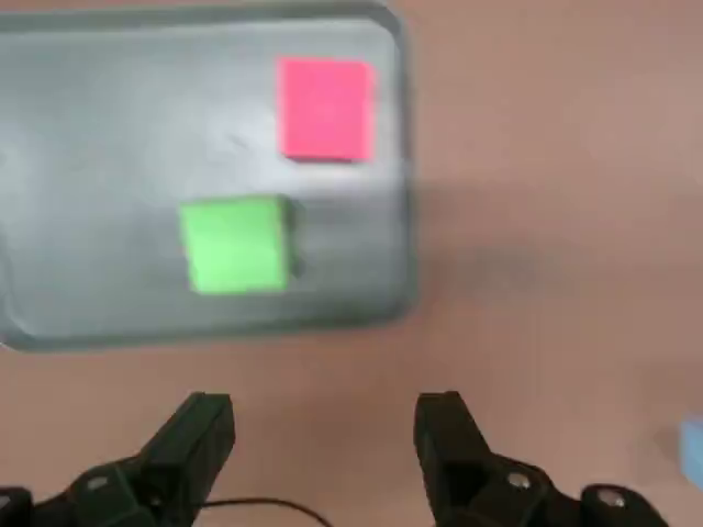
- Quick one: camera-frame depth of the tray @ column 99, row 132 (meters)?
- 0.322 meters.
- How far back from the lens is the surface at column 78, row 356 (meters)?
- 0.362 meters.
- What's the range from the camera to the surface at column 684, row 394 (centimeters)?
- 41.7 centimeters.
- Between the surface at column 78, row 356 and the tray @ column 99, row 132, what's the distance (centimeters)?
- 18.9 centimeters.
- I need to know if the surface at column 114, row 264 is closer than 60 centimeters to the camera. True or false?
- True.
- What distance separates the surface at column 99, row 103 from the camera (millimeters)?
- 317 millimeters.
